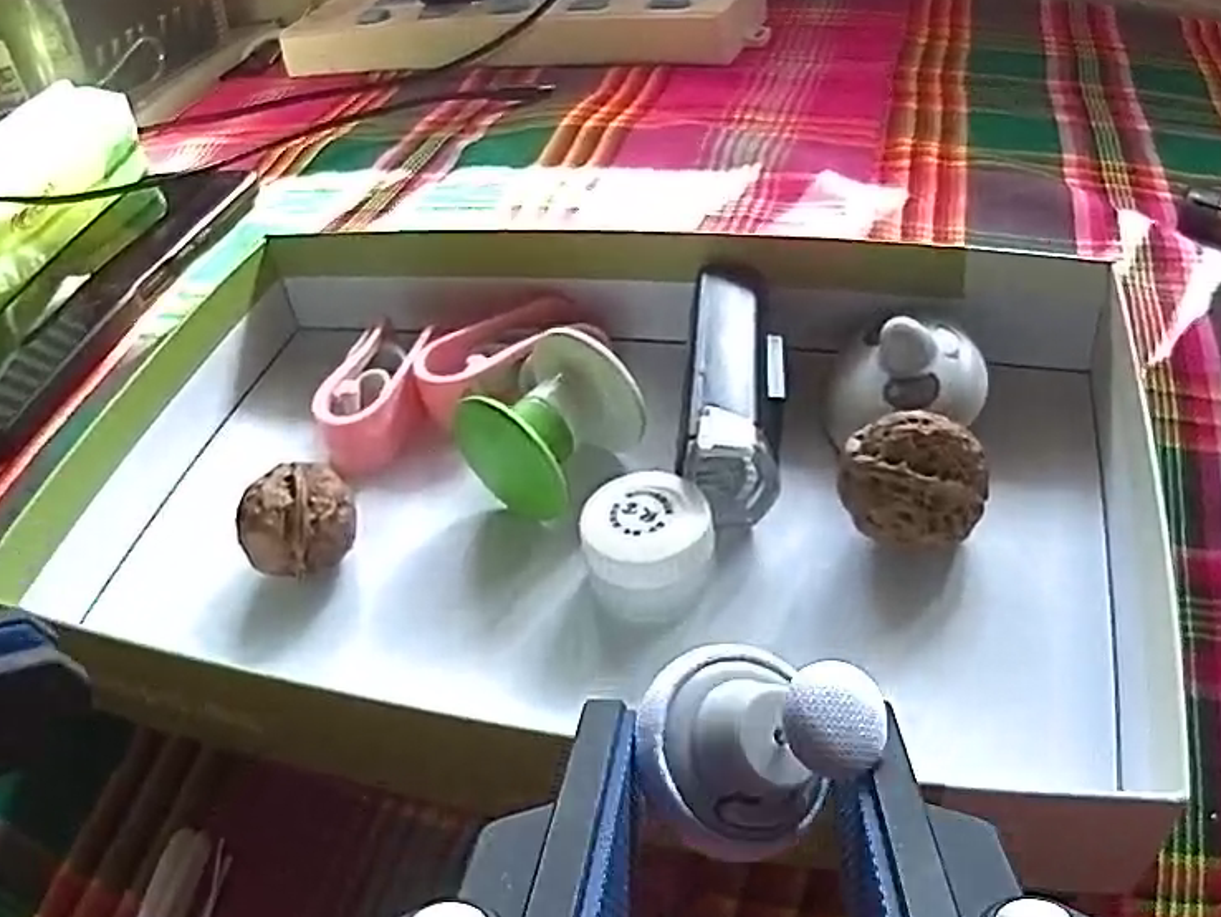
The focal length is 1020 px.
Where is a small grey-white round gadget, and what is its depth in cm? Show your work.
Pixel: (737, 737)
Endpoints: (738, 861), (774, 656)
Span in pixels = sqrt((774 - 738)**2 + (861 - 656)**2) = 208 px
Actual span ~ 2.4 cm
Depth = focal length * actual span / span in pixels = 1020 * 2.4 / 208 = 11.8 cm
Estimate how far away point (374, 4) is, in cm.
48.9
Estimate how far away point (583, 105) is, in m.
0.403
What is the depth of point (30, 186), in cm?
33.8
